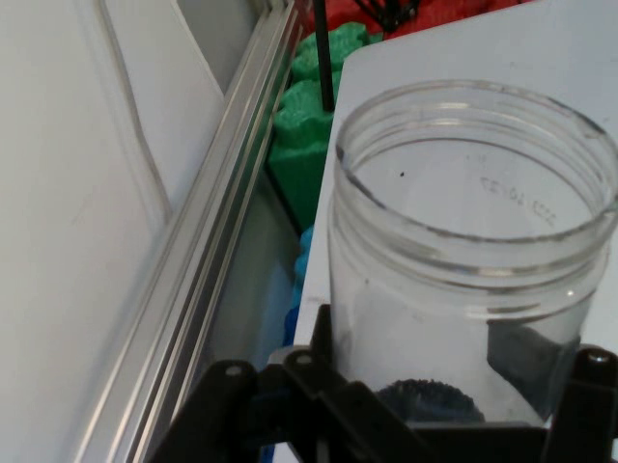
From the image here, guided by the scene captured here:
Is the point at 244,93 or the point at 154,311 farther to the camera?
the point at 244,93

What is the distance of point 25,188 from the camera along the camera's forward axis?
0.491 m

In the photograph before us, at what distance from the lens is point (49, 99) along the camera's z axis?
1.720 ft

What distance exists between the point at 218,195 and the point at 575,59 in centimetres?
40.1

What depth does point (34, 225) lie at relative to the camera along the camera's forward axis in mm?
496

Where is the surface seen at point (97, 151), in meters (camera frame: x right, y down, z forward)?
(-0.207, -0.080, 0.575)

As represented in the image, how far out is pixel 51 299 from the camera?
1.656 feet

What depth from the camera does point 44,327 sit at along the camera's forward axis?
19.47 inches

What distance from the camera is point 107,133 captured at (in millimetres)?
591

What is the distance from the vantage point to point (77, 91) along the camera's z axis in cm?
55.7

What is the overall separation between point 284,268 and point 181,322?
409 millimetres

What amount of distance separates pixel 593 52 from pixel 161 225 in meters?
0.486

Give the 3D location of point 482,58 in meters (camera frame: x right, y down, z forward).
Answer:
(0.193, -0.195, 0.654)

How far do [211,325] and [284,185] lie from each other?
0.333m

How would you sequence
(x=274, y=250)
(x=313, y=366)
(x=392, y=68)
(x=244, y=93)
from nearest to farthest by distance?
(x=313, y=366), (x=392, y=68), (x=244, y=93), (x=274, y=250)

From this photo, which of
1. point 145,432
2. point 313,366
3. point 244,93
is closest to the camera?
point 313,366

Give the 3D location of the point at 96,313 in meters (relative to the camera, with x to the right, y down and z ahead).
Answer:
(-0.198, 0.075, 0.550)

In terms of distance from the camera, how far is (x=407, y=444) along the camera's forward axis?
96 mm

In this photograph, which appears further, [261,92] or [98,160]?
[261,92]

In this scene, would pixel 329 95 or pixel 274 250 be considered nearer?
pixel 329 95

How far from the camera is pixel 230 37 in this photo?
893mm

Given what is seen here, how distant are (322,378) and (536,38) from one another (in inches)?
24.62

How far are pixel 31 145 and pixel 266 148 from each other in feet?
1.174
